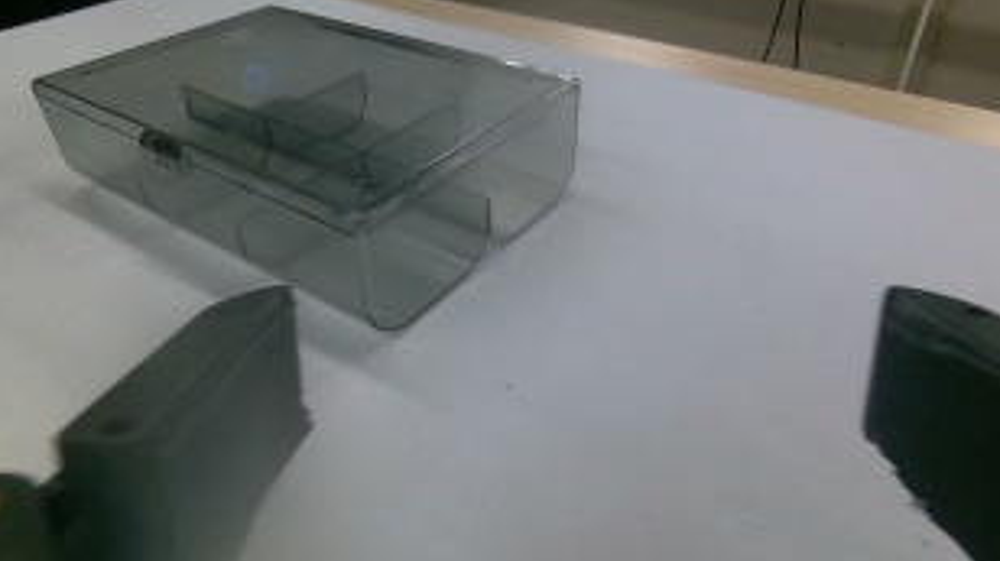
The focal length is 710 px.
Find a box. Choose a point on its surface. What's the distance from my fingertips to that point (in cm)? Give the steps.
Where the fingertips would meet: pixel (573, 329), depth ≈ 11.2 cm
Box: pixel (297, 147), depth ≈ 30.8 cm
Forward = object depth - fingertip depth = 30.8 - 11.2 = 19.6 cm
Right of the fingertips ≈ -10.5 cm
Down from the fingertips ≈ -6.5 cm
Total distance = √(forward² + right² + down²) = √(19.6² + (-10.5)² + (-6.5)²) = 23.2 cm
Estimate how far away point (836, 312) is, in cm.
23.3
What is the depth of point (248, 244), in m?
0.239
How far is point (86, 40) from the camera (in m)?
0.452
